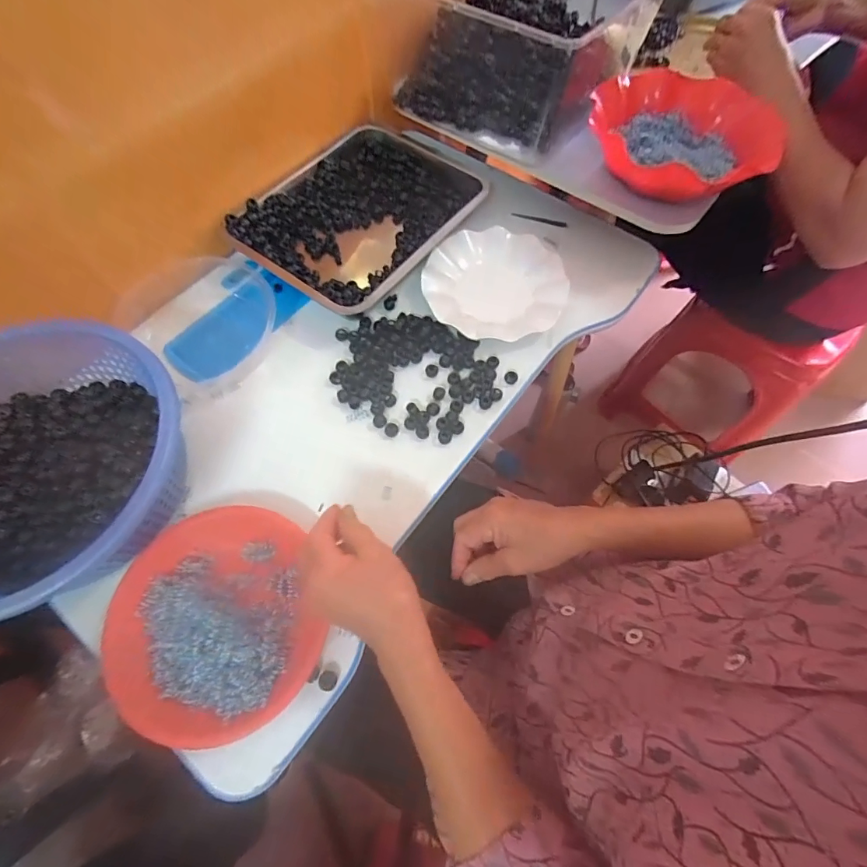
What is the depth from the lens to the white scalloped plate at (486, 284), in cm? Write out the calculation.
Opposite edges: (420, 284), (570, 284)
Physical size across the view ≈ 19.7 cm
Size in pixels = 570 - 420 = 150 px
Focal length ≈ 440 px
Depth = focal length · physical size / size in pixels = 440 · 19.7 / 150 = 57.8 cm
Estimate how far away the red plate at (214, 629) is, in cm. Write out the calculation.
Opposite edges: (216, 507), (216, 748)
Physical size across the view ≈ 22.3 cm
Size in pixels = 748 - 507 = 241 px
Depth = focal length · physical size / size in pixels = 440 · 22.3 / 241 = 40.7 cm
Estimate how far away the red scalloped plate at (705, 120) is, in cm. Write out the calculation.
Opposite edges: (588, 121), (782, 156)
Physical size across the view ≈ 25.5 cm
Size in pixels = √((782 - 588)² + (156 - 121)²) = 197 px
Depth = focal length · physical size / size in pixels = 440 · 25.5 / 197 = 57.0 cm
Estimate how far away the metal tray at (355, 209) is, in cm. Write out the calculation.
Opposite edges: (281, 278), (419, 145)
Physical size across the view ≈ 26.4 cm
Size in pixels = √((419 - 281)² + (278 - 145)²) = 192 px
Depth = focal length · physical size / size in pixels = 440 · 26.4 / 192 = 60.5 cm
